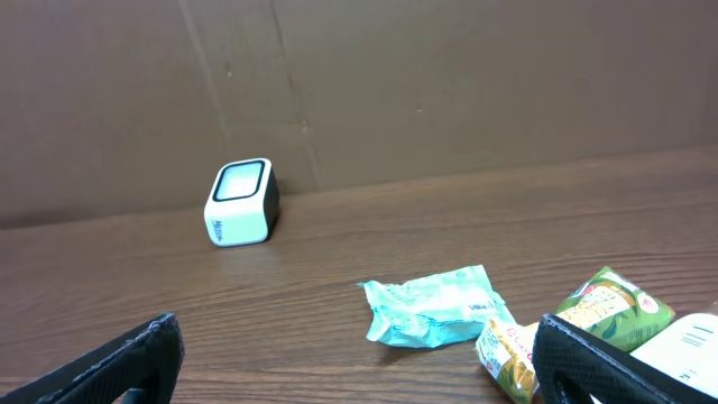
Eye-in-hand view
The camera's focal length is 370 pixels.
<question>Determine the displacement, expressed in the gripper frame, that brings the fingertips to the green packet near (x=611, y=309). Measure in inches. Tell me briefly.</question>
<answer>Shift 7.0in right, 4.0in down and 5.0in forward.</answer>
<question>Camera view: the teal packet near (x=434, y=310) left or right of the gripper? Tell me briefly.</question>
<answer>It's right for the teal packet near (x=434, y=310).</answer>
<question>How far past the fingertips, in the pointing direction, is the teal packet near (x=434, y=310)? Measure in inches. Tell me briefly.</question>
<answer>7.0in forward.</answer>
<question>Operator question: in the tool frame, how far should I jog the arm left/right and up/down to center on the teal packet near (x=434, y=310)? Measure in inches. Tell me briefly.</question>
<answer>It's 2.7in right and 5.8in down.</answer>
